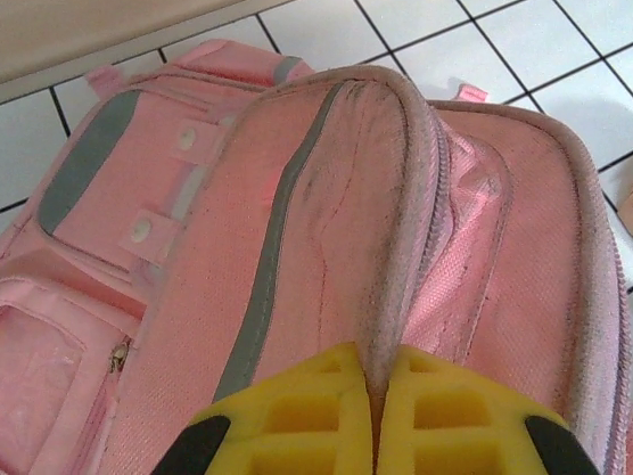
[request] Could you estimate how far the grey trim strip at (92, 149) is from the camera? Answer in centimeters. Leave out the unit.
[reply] 35.4
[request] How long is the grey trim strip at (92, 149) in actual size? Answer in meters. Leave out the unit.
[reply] 0.126
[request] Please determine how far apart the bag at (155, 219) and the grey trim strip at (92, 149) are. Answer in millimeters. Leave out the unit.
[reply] 89
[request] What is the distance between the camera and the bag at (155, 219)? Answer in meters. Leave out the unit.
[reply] 0.324
